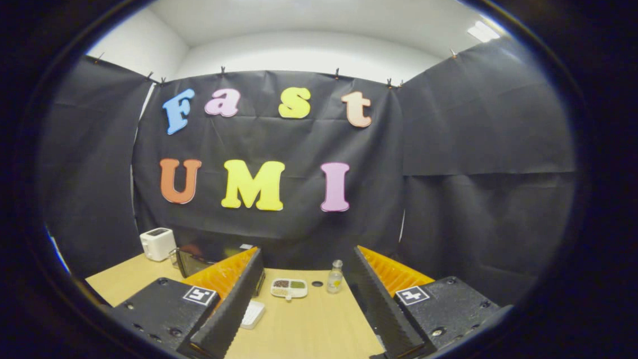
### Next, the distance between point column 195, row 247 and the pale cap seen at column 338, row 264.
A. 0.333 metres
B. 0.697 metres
B. 0.697 metres

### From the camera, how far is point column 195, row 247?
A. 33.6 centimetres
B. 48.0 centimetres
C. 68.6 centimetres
C. 68.6 centimetres

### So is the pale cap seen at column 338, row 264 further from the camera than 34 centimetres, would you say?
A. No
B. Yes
B. Yes

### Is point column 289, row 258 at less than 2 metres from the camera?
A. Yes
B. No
A. Yes

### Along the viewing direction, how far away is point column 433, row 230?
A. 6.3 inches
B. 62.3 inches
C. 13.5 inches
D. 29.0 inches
D. 29.0 inches

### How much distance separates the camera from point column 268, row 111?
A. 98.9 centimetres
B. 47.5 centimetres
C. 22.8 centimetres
A. 98.9 centimetres

